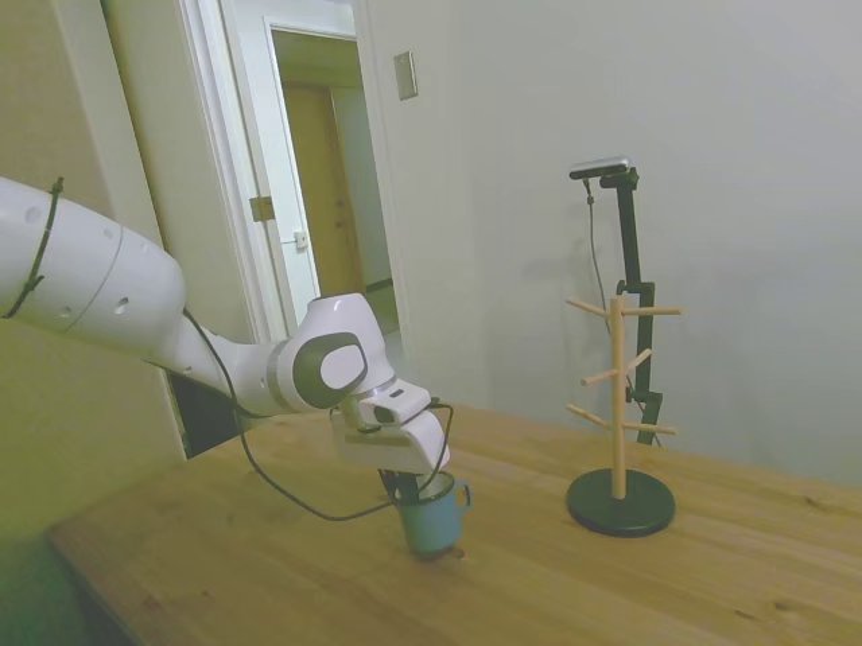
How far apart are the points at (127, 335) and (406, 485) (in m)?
0.420
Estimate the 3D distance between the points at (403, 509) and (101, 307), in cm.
48.7
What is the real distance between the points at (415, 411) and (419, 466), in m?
0.076
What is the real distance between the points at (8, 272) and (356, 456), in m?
0.493
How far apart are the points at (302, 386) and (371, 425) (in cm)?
14.7
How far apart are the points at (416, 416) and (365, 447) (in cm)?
11.7
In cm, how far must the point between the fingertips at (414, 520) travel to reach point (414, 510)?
2.3
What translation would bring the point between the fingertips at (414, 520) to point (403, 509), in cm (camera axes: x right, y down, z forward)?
-1.5, -1.9, -1.0
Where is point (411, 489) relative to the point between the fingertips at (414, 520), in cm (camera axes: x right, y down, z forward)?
-0.3, -5.2, -2.1
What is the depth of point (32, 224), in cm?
40.0
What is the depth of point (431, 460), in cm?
66.9
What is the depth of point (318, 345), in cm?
61.4
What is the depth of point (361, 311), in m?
0.689
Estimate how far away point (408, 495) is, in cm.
74.4
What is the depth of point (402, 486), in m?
0.740
